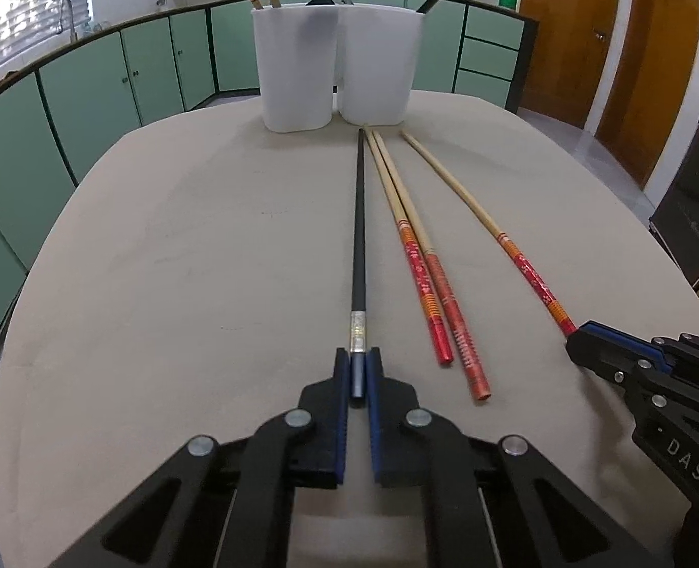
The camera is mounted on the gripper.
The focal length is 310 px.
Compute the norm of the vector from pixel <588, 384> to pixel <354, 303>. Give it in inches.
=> 4.9 inches
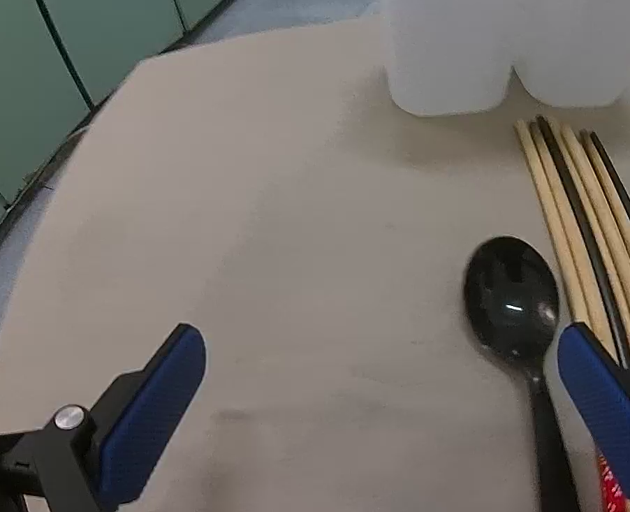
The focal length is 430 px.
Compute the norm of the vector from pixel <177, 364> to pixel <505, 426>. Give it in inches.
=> 4.0 inches
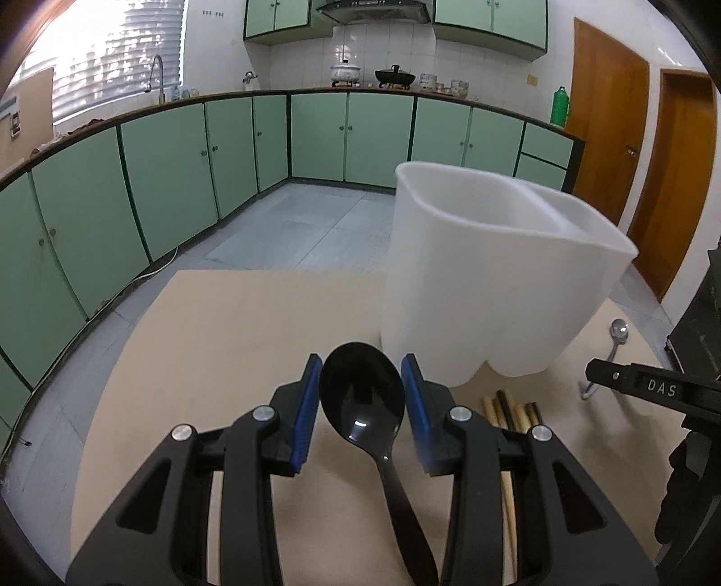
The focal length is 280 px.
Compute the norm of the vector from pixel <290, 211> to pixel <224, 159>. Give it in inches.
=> 21.0 inches
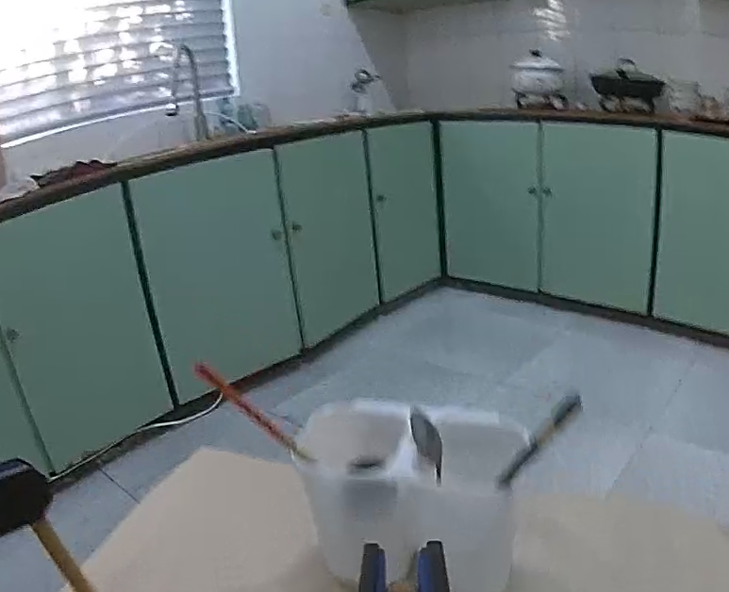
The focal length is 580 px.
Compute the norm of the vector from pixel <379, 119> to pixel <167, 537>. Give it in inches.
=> 74.3 inches
